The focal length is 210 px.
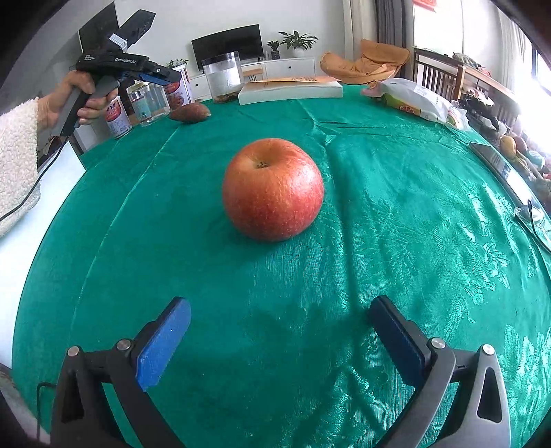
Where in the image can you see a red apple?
[272,188]

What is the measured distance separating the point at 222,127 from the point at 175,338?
30.4cm

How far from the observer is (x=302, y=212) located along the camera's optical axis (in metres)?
0.120

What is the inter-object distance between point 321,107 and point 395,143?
15.2 cm

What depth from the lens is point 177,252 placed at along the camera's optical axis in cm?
15.3

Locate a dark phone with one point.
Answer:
[496,162]

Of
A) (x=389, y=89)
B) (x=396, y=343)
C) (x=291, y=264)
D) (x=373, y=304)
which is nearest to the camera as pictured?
(x=396, y=343)

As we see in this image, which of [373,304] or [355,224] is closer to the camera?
[373,304]

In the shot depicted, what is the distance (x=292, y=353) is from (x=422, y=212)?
0.148 metres

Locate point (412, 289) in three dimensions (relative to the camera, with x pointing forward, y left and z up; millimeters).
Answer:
(113, -85, -33)

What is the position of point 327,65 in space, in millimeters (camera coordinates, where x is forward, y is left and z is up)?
(1348, -416, 1475)

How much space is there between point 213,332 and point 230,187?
0.086 metres

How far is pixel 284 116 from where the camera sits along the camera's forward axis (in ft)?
0.946

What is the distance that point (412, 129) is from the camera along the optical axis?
243 millimetres

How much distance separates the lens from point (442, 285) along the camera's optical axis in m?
0.109

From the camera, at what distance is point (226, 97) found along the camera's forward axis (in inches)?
15.19

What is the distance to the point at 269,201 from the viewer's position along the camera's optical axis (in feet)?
0.365

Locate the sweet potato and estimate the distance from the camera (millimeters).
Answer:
(189,112), 313 millimeters

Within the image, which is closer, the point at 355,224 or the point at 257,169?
the point at 257,169

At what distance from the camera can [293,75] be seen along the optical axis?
201.6 cm
